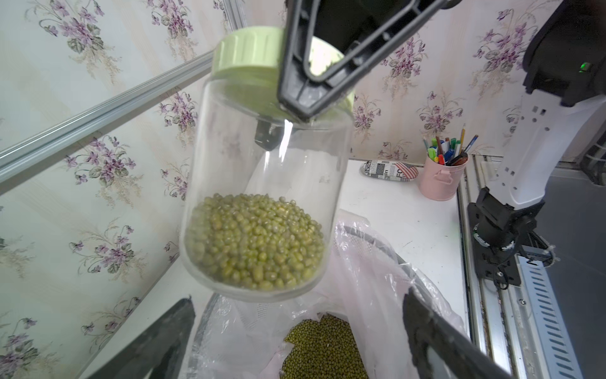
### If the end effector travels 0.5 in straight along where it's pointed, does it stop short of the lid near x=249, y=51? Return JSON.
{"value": true}

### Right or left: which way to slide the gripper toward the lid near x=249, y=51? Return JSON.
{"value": "left"}

